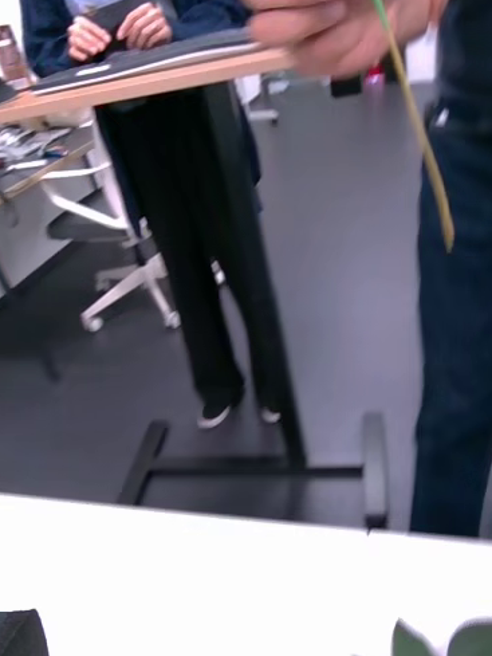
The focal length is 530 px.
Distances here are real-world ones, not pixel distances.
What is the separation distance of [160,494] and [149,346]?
0.807 meters

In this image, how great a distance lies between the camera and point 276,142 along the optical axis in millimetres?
4362

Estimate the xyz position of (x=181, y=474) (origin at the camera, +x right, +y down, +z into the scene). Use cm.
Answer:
(-19.4, 44.4, 157.7)

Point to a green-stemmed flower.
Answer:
(408, 97)

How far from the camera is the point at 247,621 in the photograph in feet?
1.400

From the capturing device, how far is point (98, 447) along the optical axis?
1.772 metres

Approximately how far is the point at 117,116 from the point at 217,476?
0.997 meters

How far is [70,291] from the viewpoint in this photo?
9.262 feet

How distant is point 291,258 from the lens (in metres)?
2.609

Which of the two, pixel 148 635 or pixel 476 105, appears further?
pixel 476 105

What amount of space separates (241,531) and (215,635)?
101mm

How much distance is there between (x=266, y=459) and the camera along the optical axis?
152.7cm

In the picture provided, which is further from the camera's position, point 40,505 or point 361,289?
point 361,289

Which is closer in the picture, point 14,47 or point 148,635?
point 148,635

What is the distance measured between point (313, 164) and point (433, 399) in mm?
3209

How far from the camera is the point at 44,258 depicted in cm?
306.8

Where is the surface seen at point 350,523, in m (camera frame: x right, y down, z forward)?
(0.269, 0.504, 1.314)

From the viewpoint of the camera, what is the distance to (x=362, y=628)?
40.2 centimetres
